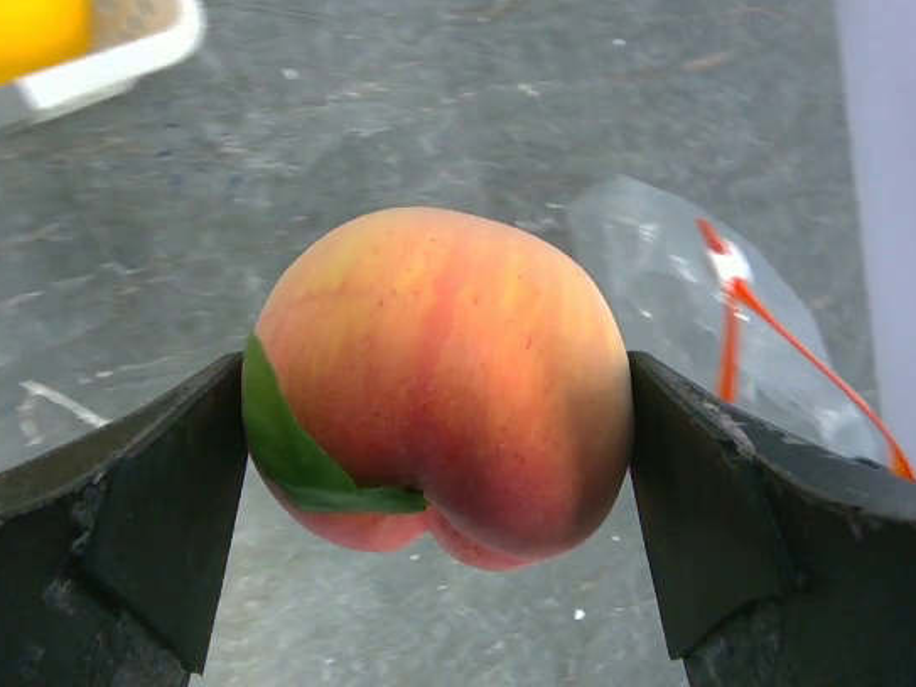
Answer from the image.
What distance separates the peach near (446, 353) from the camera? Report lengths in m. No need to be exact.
Somewhere near 0.11 m.
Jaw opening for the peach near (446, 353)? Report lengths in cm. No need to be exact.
Looks like 7 cm.
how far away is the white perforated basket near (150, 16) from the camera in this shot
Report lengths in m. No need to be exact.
I'd estimate 0.24 m.
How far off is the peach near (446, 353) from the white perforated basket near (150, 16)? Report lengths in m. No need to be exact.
That's roughly 0.20 m.
